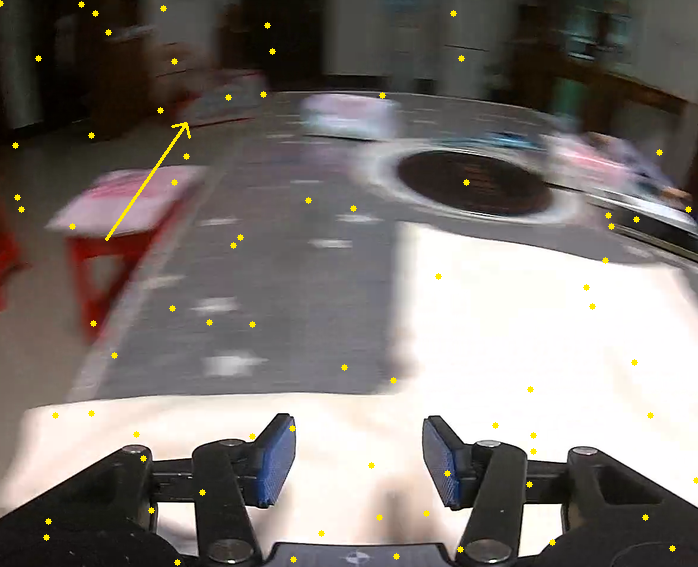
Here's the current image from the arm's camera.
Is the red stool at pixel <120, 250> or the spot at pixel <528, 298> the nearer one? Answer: spot at pixel <528, 298>
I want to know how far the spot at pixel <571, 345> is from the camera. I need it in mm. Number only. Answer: 280
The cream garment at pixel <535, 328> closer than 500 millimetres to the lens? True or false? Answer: true
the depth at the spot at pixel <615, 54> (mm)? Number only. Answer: 2301
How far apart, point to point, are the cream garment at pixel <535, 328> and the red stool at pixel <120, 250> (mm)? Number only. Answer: 864
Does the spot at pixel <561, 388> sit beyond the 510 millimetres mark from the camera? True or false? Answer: false
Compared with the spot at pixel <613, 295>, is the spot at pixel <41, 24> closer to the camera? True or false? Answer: false
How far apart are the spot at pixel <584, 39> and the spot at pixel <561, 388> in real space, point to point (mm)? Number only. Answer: 4459
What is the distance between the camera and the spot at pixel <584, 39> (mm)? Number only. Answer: 3316
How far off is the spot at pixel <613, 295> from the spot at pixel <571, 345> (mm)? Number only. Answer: 97
